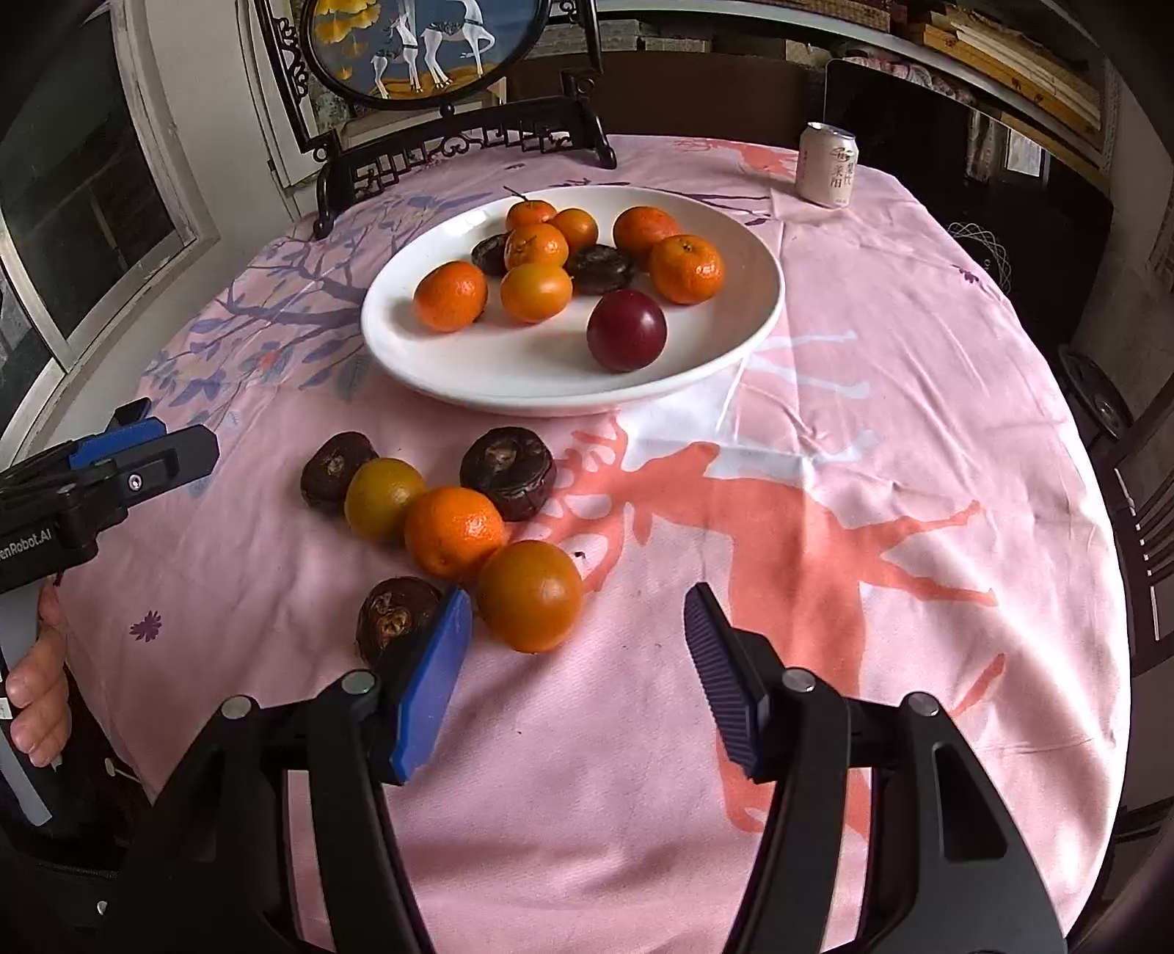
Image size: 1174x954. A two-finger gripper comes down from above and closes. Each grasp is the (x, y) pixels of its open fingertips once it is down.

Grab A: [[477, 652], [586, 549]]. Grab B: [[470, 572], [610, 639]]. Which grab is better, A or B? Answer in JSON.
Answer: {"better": "A", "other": "blocked"}

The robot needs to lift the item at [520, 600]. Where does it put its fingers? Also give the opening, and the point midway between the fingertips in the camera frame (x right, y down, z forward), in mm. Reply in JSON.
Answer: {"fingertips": [[465, 644], [605, 564]], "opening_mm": 58, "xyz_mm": [-16, 44, 154]}

